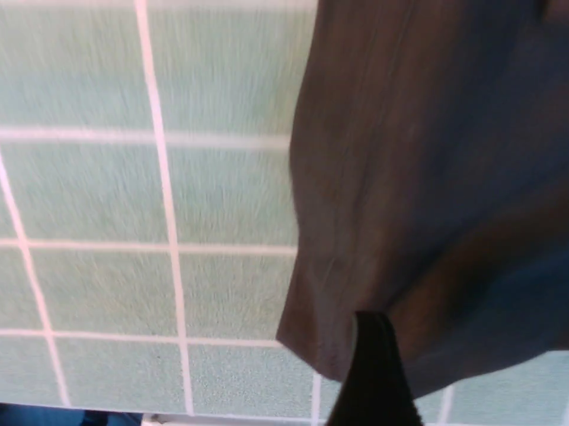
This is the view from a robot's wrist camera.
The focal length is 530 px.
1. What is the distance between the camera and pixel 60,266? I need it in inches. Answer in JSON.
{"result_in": 6.9}
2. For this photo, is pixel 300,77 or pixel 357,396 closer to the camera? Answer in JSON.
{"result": "pixel 357,396"}
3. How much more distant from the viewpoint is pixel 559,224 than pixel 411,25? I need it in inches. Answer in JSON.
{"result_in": 1.0}
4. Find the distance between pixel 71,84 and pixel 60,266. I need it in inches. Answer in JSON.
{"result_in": 2.5}
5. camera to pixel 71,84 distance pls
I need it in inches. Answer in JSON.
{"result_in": 5.6}
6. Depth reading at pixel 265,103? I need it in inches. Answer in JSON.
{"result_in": 5.7}
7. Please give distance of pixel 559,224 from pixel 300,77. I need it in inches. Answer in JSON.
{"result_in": 3.3}
